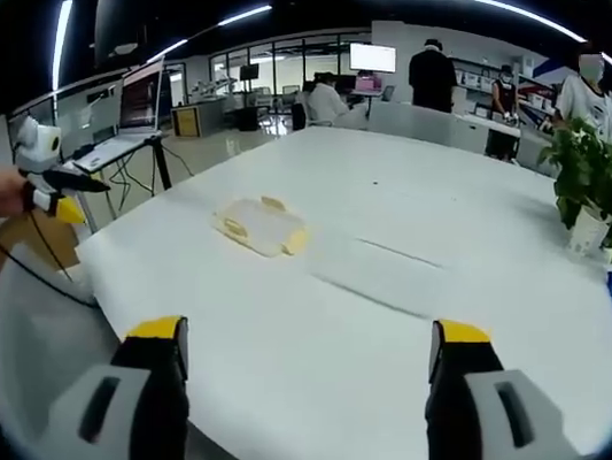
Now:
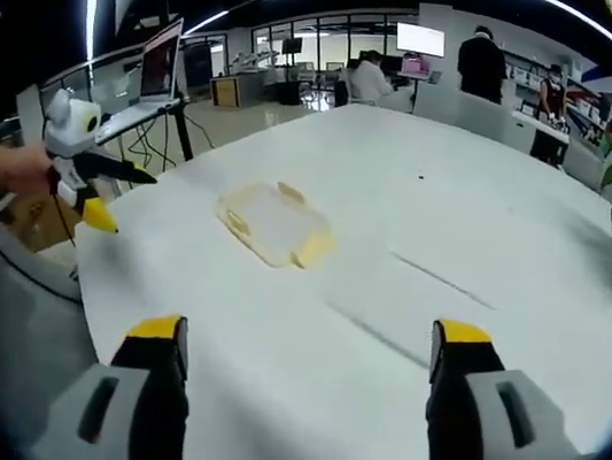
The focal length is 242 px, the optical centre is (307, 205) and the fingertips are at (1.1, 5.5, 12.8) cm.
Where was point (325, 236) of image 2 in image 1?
[304, 232]
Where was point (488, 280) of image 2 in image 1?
[447, 252]
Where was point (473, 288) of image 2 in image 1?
[436, 258]
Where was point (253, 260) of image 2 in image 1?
[249, 254]
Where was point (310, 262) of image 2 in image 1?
[297, 250]
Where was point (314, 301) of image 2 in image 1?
[303, 277]
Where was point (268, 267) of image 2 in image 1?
[263, 257]
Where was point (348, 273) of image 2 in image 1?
[328, 255]
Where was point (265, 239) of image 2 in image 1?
[259, 238]
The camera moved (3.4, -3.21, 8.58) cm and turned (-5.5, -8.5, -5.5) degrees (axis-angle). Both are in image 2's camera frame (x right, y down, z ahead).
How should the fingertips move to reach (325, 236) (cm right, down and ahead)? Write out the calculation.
In image 1: (304, 232)
Lens distortion: small
Without the rotation = (304, 232) rotated by (5.5, 8.5, 5.5) degrees = (339, 210)
Shift in y = 210 − 236 = -26 px
Pixels from centre = 210 − 205 = 5 px
Depth = (focal length × move down − pixels from centre × move ahead) ÷ shift = (242 × (-3.21) − 5 × 8.58) ÷ (-26) = (-776.82 − 42.9) ÷ (-26) = -819.72 ÷ (-26) = 31.5 cm
Right of the camera = (x − centre x) × depth ÷ focal length = (325 − 307) × 31.5 ÷ 242 = 2.3 cm
Down from the camera = (y − centre y) × depth ÷ focal length = (236 − 205) × 31.5 ÷ 242 = 4.0 cm
Offset = (right, down, depth) − fingertips = (2.3, 4.0, 31.5) − (1.1, 5.5, 12.8) = (1.2, -1.5, 18.7) cm
Would closing now pinch that exact spot? no
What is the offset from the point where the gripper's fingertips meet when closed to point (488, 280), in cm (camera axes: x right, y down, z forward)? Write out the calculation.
In image 1: (447, 252)
Lens distortion: too large to triangulate
Depth ≈ 23.9 cm
Right of the camera ≈ 23.6 cm
Down from the camera ≈ 9.7 cm
Offset = (right, down, depth) − fingertips = (23.6, 9.7, 23.9) − (1.1, 5.5, 12.8) = (22.5, 4.2, 11.1) cm
Would closing now pinch that exact spot? no
